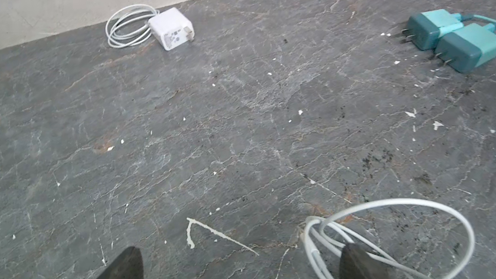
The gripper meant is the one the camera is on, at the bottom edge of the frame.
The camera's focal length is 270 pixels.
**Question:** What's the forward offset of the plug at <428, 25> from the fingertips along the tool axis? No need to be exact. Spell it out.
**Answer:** twenty-six centimetres

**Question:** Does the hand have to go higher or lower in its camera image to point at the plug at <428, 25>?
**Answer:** up

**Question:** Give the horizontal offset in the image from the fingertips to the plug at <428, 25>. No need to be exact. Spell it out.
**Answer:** right: twenty-three centimetres

